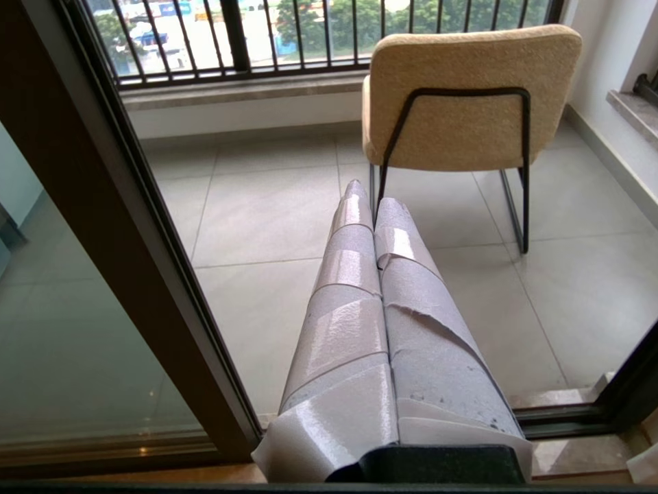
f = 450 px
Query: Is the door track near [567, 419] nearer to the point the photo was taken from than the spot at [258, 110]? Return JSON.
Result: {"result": true}
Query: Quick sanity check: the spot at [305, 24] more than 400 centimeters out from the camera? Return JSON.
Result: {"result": false}
